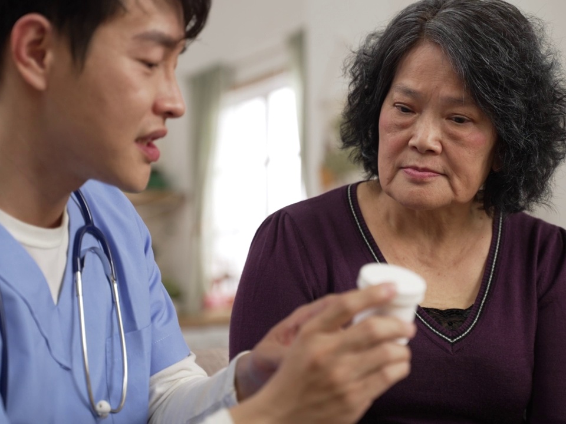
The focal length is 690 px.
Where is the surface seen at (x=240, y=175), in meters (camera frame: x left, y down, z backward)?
(0.41, -0.36, -6.65)

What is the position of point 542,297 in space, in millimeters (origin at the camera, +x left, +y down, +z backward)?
(-581, 191, -1519)

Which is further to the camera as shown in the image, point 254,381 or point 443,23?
point 443,23

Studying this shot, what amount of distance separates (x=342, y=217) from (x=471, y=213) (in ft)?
1.08

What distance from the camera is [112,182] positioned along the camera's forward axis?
97 cm

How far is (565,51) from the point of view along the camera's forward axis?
10.8ft

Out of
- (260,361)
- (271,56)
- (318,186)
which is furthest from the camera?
(271,56)

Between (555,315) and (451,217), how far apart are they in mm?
314

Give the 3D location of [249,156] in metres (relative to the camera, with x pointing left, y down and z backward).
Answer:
(0.31, -0.52, -6.53)

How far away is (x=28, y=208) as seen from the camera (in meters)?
1.00

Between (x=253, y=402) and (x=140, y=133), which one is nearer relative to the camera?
(x=253, y=402)

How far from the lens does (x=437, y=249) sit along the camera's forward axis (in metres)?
1.55

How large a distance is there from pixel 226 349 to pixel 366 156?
22.9 inches

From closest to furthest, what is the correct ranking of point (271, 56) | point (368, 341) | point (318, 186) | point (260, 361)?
point (368, 341), point (260, 361), point (318, 186), point (271, 56)

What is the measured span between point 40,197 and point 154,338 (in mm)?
356

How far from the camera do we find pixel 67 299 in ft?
3.42

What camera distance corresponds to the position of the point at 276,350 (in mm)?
906

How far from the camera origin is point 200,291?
691cm

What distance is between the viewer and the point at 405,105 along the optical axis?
1.45m

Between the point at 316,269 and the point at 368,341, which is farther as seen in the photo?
the point at 316,269

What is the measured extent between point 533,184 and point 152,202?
5.91 metres

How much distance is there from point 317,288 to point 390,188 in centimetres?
27

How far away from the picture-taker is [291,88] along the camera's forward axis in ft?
19.5
